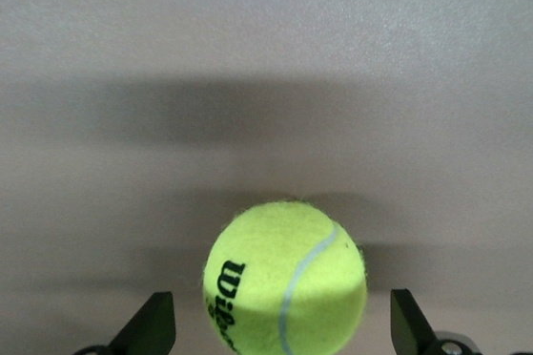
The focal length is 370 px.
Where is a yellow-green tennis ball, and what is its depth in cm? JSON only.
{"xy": [284, 279], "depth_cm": 12.7}
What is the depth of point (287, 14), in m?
0.159
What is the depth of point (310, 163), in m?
0.175
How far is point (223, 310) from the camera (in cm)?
13.3
